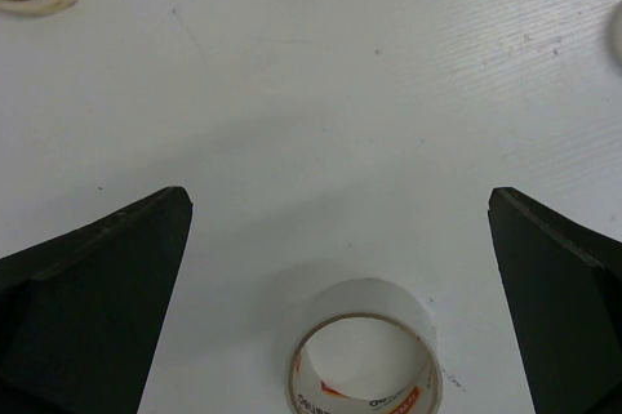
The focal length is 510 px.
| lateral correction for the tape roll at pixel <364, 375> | Right. |
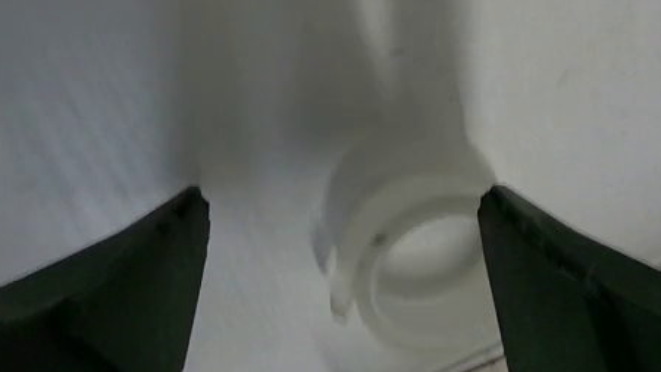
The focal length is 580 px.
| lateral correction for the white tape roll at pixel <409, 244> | Right. |
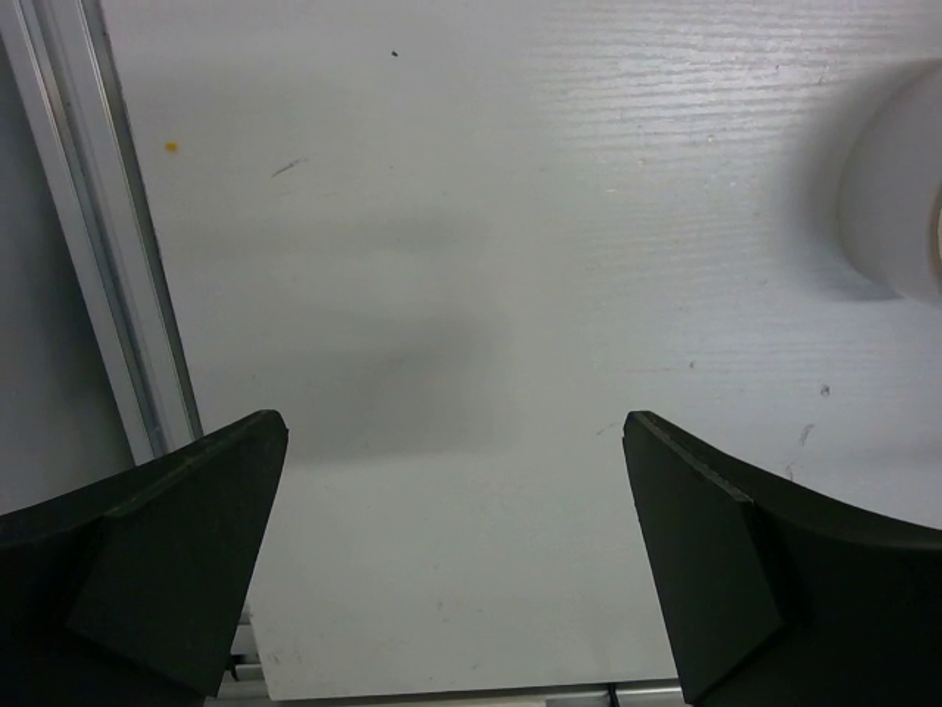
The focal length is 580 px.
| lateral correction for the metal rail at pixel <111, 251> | Left. |
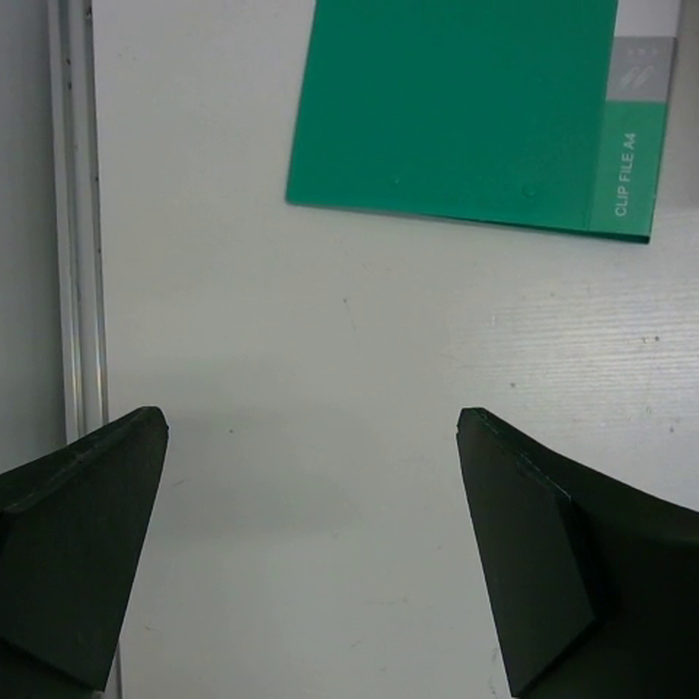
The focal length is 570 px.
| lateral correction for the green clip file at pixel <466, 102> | Right. |
